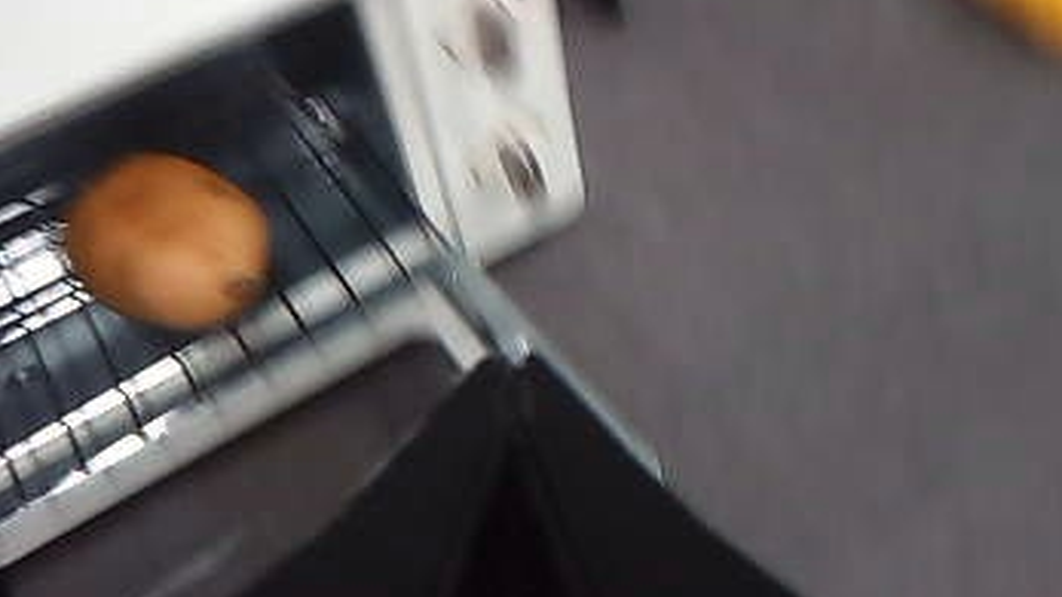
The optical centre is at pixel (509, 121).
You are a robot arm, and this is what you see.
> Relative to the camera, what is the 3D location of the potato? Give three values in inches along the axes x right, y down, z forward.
[-5.0, 1.8, 20.4]
